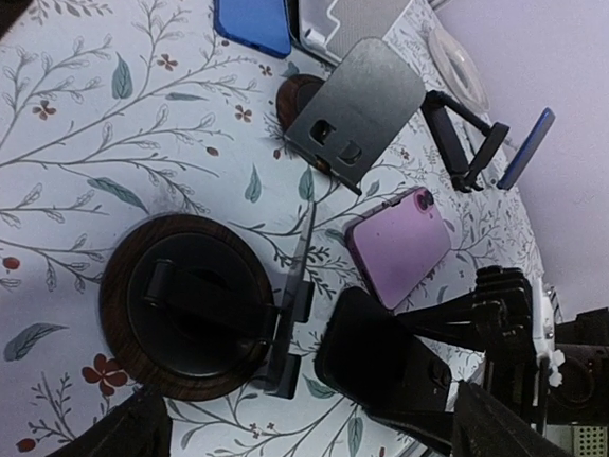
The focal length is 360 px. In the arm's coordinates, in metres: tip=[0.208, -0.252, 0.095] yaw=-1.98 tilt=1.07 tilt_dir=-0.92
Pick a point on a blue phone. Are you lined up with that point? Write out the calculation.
Blue phone: pixel (251, 16)
Where the gripper would land, going straight down: (194, 391)
Error right in the image ~ 0.003 m
Error up in the image ~ 0.274 m
Image right, in the arm's axes = (cos(yaw), sin(yaw)) = (cos(-1.98), sin(-1.98)) = (-0.398, -0.917)
Image up, in the arm's axes = (-sin(yaw), cos(yaw)) = (0.917, -0.398)
Move = error right * image right + error up * image up = 0.003 * (-0.398, -0.917) + 0.274 * (0.917, -0.398) = (0.250, -0.112) m
Goal = tip + move = (0.208, -0.252) + (0.250, -0.112) = (0.458, -0.364) m
Length of the move = sqrt(0.250**2 + (-0.112)**2) = 0.274 m
Lined up (within 0.02 m)? 0.274 >= 0.02, so no
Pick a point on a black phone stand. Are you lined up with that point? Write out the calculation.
Black phone stand: pixel (463, 173)
Where the gripper would land, going straight down: (194, 391)
Error right in the image ~ 0.325 m
Error up in the image ~ 0.250 m
Image right, in the arm's axes = (cos(yaw), sin(yaw)) = (cos(-1.98), sin(-1.98)) = (-0.398, -0.917)
Image up, in the arm's axes = (-sin(yaw), cos(yaw)) = (0.917, -0.398)
Move = error right * image right + error up * image up = 0.325 * (-0.398, -0.917) + 0.250 * (0.917, -0.398) = (0.100, -0.398) m
Goal = tip + move = (0.208, -0.252) + (0.100, -0.398) = (0.308, -0.650) m
Length of the move = sqrt(0.100**2 + (-0.398)**2) = 0.410 m
Lined up (within 0.02 m)? 0.410 >= 0.02, so no
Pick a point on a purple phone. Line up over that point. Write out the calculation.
Purple phone: pixel (399, 244)
Where the gripper would land, going straight down: (194, 391)
Error right in the image ~ 0.165 m
Error up in the image ~ 0.114 m
Image right, in the arm's axes = (cos(yaw), sin(yaw)) = (cos(-1.98), sin(-1.98)) = (-0.398, -0.917)
Image up, in the arm's axes = (-sin(yaw), cos(yaw)) = (0.917, -0.398)
Move = error right * image right + error up * image up = 0.165 * (-0.398, -0.917) + 0.114 * (0.917, -0.398) = (0.039, -0.197) m
Goal = tip + move = (0.208, -0.252) + (0.039, -0.197) = (0.247, -0.449) m
Length of the move = sqrt(0.039**2 + (-0.197)**2) = 0.201 m
Lined up to begin with (within 0.02 m)? 0.201 >= 0.02, so no
